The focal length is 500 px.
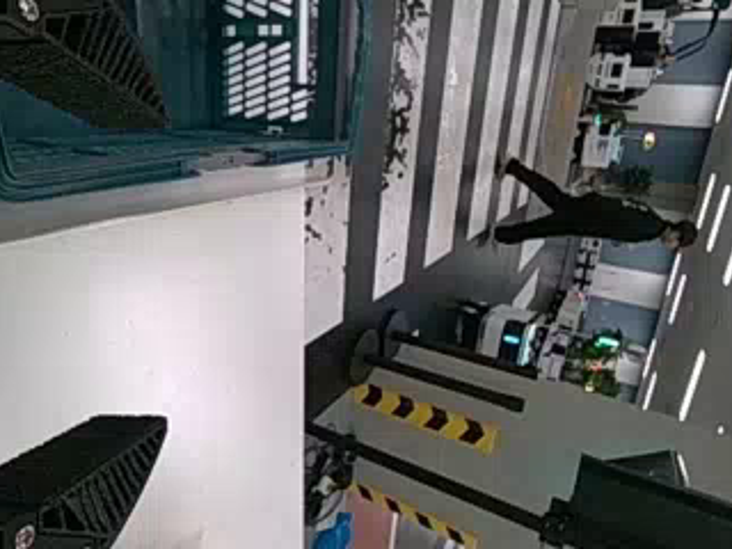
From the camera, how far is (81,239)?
1.290 ft

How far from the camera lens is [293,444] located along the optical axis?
767mm

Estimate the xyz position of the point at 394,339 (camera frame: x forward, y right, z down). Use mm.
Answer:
(3058, 173, 400)

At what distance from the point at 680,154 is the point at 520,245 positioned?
9.054 m

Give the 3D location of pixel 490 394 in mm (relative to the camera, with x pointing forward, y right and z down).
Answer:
(2404, 599, 579)

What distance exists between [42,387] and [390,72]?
2276 mm

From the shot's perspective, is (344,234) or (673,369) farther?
(673,369)

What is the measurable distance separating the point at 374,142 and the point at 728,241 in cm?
799.6

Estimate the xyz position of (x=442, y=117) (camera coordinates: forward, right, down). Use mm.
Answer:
(3094, 476, -979)

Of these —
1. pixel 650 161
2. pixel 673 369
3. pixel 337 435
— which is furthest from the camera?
pixel 650 161

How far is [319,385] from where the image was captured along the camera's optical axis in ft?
7.959

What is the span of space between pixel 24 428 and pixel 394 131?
2.359m

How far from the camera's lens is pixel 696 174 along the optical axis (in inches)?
499.52

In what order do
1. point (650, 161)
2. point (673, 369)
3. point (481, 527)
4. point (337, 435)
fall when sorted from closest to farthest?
point (337, 435), point (481, 527), point (673, 369), point (650, 161)

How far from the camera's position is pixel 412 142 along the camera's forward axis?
2781 millimetres

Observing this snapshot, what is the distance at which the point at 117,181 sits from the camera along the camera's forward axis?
0.239 meters

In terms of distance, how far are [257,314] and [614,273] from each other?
1509.5cm

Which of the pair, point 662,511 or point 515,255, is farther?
point 515,255

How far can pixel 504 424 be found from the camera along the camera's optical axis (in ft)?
8.567

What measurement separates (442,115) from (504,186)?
206.3 cm

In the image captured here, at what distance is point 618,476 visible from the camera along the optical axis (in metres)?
1.575

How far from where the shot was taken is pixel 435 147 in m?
3.101

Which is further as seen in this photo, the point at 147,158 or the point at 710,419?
the point at 710,419
